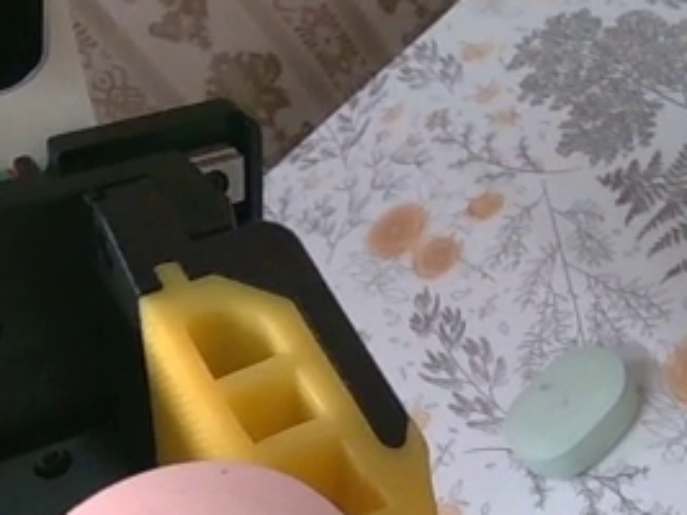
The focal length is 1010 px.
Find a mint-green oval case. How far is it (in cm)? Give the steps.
Location: (575, 413)
Edges: (522, 463), (626, 359)
Apparent span = √((626 − 522)² + (463 − 359)²) = 147 px
Actual span ≈ 6.1 cm
Depth = focal length × actual span / apparent span = 1010 × 6.1 / 147 = 41.9 cm
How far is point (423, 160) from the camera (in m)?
0.61
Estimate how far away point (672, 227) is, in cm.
47.3
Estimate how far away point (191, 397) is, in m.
0.13
